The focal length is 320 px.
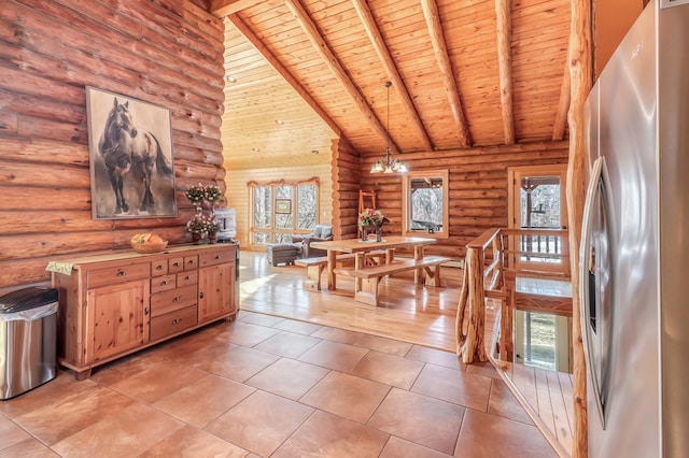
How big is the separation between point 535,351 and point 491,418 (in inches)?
247

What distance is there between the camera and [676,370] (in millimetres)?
646

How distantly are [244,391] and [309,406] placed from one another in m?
0.52

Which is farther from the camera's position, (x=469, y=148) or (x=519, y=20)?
(x=469, y=148)

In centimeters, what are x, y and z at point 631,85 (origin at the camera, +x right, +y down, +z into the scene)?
(75, -37, 83)

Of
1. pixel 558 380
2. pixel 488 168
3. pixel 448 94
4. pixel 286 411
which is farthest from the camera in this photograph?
pixel 488 168

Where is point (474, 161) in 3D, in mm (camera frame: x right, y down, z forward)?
(2907, -1508, 7125)

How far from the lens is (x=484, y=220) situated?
7059 mm

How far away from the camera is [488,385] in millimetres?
2412

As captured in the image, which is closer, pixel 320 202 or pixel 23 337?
pixel 23 337

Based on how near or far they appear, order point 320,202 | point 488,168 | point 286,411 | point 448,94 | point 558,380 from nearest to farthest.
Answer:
1. point 286,411
2. point 558,380
3. point 448,94
4. point 488,168
5. point 320,202

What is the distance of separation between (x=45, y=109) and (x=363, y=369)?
3.39 metres

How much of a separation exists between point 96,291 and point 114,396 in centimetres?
80

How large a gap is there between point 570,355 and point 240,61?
26.8ft

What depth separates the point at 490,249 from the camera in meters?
7.21

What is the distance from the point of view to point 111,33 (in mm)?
3045

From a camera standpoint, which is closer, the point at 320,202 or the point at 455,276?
the point at 455,276

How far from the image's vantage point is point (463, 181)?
23.9 ft

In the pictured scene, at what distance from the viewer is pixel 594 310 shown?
1.17 m

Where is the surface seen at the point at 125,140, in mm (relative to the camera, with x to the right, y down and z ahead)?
(-2165, -878, 3143)

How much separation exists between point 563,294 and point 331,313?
152 inches

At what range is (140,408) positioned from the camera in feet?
6.93

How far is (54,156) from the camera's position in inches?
106
